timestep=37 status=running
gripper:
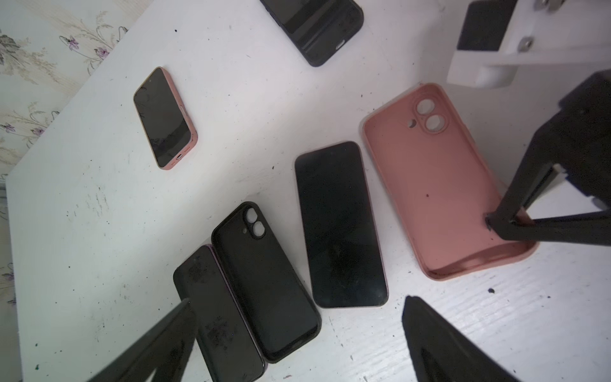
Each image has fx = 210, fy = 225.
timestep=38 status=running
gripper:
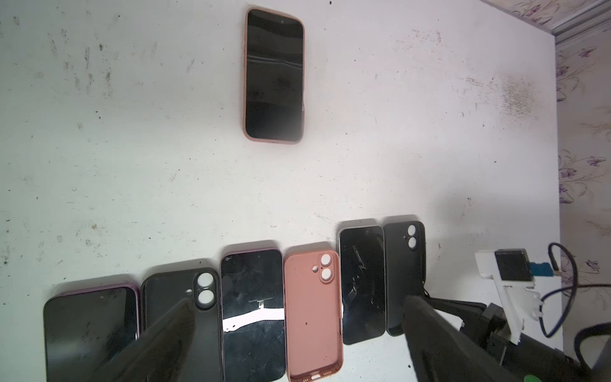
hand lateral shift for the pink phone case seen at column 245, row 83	6.2 centimetres to the left
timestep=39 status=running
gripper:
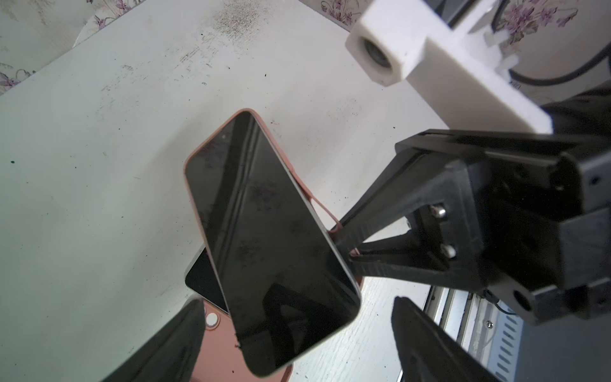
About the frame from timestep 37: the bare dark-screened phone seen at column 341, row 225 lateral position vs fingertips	4.1 centimetres to the right
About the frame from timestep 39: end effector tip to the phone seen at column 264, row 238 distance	4.3 centimetres
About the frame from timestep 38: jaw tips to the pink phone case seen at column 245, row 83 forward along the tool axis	21.7 centimetres
